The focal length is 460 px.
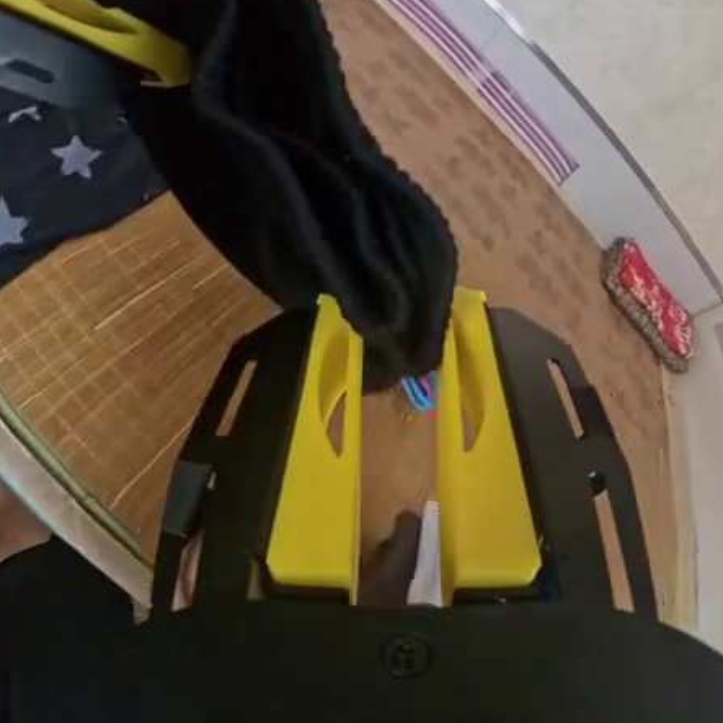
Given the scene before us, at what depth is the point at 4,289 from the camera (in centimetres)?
37.0

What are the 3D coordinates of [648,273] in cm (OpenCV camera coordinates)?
(103.9, -29.8, 142.9)

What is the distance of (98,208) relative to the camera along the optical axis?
46.3 cm

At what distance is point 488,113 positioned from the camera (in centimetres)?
143.7

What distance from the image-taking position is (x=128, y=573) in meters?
0.346

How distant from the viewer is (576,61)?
1213mm

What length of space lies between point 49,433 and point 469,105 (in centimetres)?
152.5

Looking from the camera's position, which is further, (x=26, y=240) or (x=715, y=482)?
(x=715, y=482)

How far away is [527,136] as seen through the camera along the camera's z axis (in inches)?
56.63

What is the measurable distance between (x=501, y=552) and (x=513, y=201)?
1.300 meters

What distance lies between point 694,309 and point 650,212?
1.515ft

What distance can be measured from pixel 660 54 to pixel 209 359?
160.1 centimetres

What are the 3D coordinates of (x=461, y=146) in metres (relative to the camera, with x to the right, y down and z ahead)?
(0.271, -0.593, 1.153)

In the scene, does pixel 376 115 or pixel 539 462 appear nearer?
pixel 539 462

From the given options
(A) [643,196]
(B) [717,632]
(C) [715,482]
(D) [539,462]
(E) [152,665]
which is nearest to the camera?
(E) [152,665]

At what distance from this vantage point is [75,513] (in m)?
0.337

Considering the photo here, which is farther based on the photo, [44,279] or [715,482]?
[715,482]

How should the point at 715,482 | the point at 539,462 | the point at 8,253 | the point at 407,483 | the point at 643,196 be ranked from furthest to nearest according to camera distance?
the point at 643,196 > the point at 715,482 > the point at 407,483 > the point at 8,253 > the point at 539,462

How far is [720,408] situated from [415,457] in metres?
1.218

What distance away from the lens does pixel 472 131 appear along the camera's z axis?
4.170 feet

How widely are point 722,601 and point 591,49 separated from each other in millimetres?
1675

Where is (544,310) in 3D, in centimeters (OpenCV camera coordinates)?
(43.2, -11.4, 102.1)

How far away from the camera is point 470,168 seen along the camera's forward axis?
1124 mm
